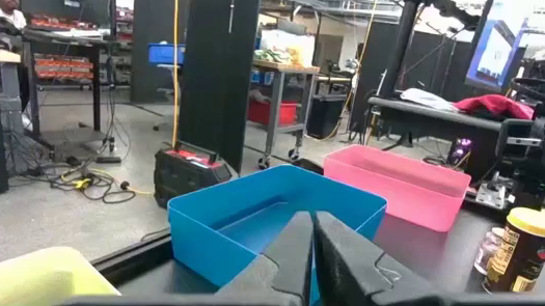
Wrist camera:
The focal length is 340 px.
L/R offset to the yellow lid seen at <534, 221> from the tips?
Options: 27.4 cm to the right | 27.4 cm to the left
27.4 cm to the right
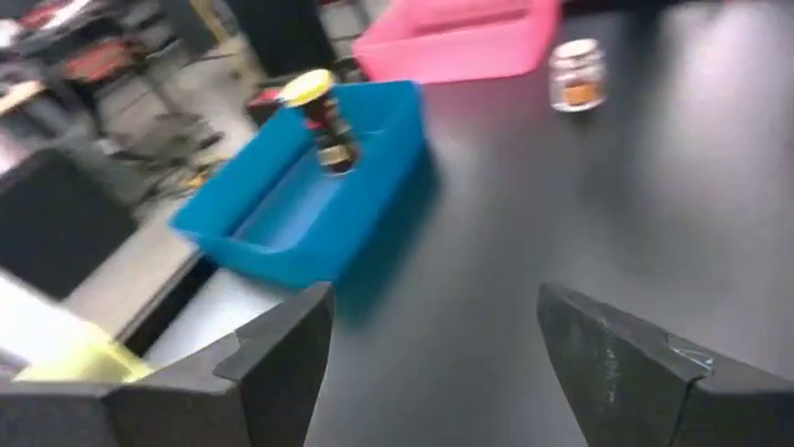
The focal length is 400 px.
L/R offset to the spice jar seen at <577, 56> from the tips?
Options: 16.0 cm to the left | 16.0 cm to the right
16.0 cm to the right
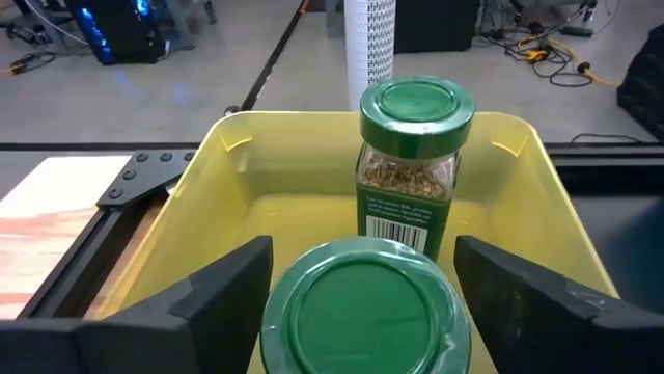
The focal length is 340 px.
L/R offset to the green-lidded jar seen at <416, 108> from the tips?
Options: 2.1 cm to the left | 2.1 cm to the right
2.1 cm to the right
